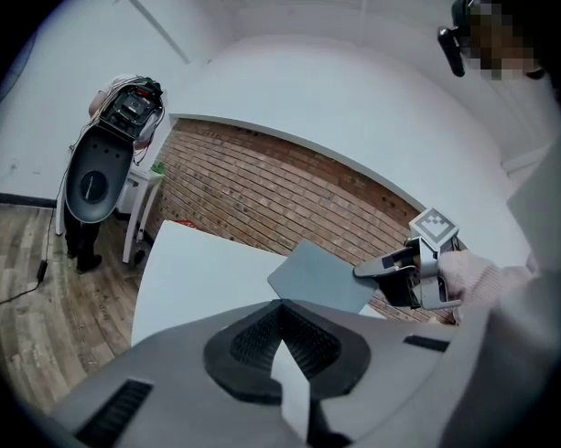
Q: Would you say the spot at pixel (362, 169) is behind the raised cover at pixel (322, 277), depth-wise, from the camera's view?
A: yes
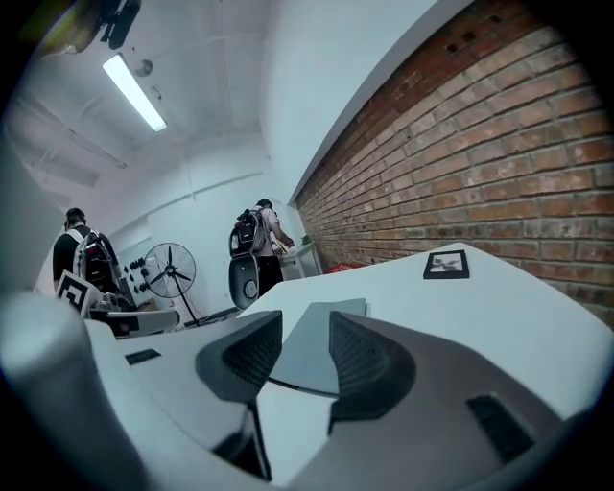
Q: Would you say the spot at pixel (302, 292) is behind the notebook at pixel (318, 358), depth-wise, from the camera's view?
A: yes
